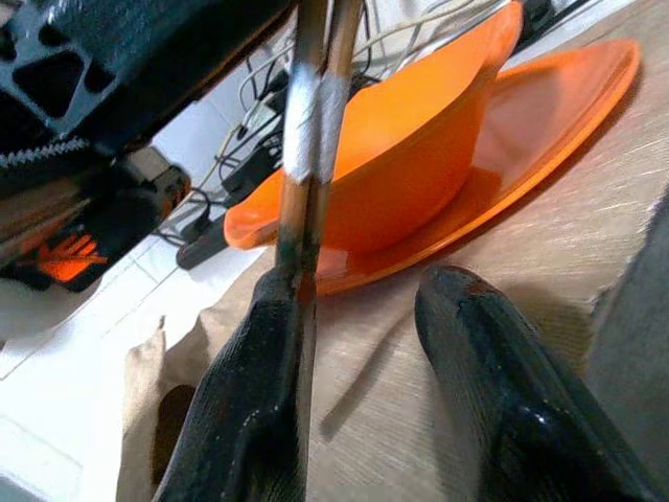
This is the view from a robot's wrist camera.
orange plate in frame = YES
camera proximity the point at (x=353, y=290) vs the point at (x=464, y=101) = point at (x=464, y=101)
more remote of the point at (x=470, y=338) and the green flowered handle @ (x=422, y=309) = Not in frame
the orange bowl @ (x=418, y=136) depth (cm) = 15.5
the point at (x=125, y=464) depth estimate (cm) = 20.2
